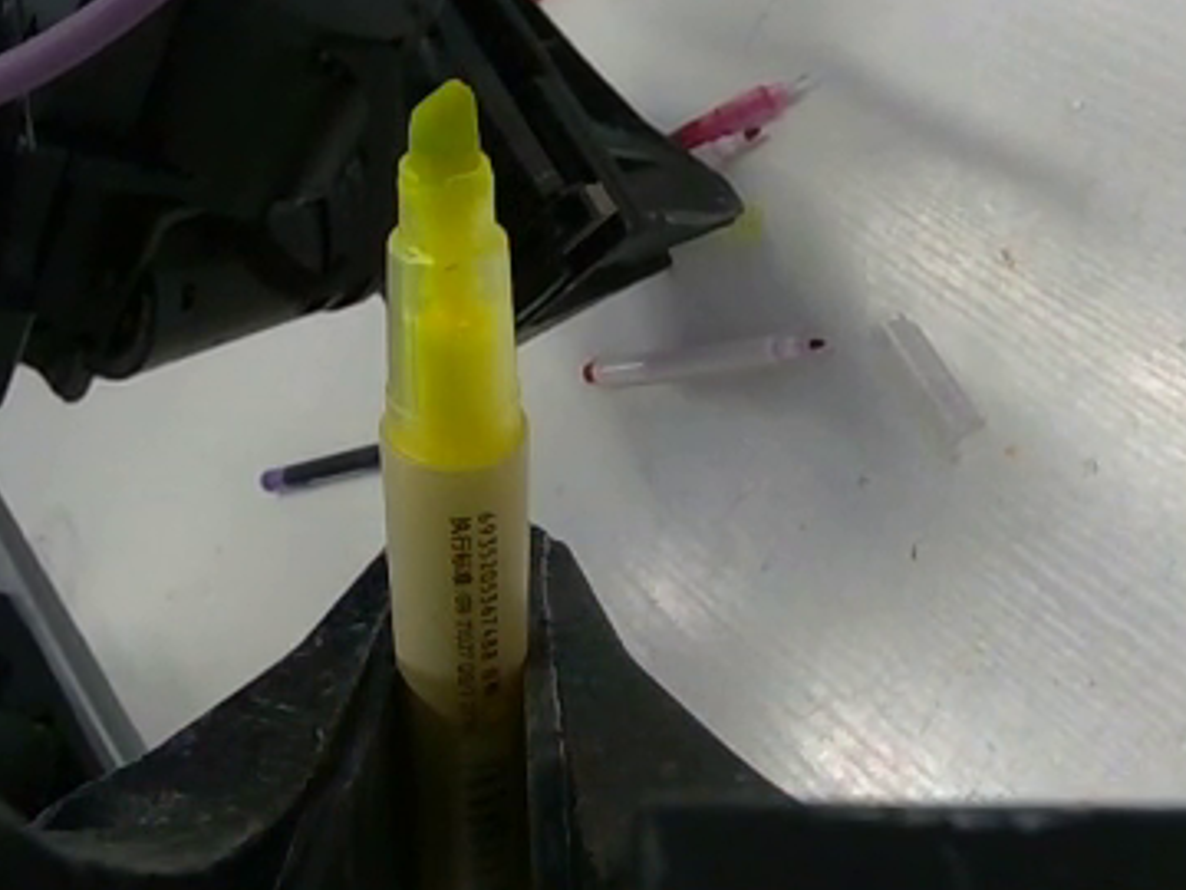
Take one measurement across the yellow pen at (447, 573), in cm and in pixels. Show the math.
Physical size: about 1.0 cm
Endpoints: (389, 576), (525, 571)
Size in the image = sqrt((525 - 389)^2 + (576 - 571)^2) = 136 px
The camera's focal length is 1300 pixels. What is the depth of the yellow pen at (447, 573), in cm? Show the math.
Distance from the camera = focal length * physical size / size in the image = 1300 * 1.0 / 136 = 9.6 cm
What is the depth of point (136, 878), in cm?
4.2
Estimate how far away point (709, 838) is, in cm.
3.3
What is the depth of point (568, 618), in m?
0.11
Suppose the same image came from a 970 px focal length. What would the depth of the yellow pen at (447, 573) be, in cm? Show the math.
Distance from the camera = focal length * physical size / size in the image = 970 * 1.0 / 136 = 7.1 cm
